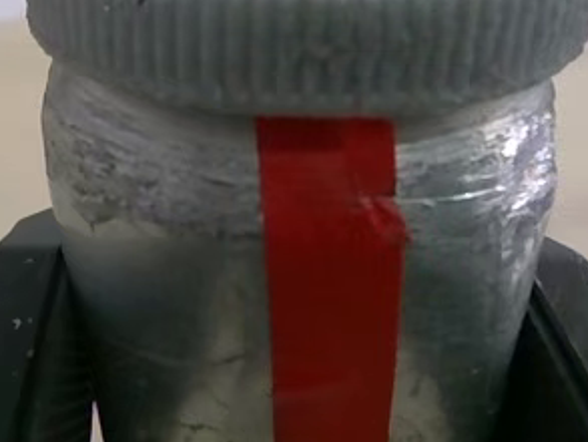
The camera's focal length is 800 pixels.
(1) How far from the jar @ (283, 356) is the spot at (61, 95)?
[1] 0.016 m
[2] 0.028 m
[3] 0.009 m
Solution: [2] 0.028 m
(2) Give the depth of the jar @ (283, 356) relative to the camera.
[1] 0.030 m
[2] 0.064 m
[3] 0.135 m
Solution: [2] 0.064 m
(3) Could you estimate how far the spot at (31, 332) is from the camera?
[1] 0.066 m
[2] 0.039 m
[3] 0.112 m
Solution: [1] 0.066 m
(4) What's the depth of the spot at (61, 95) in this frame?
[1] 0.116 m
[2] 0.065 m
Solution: [2] 0.065 m
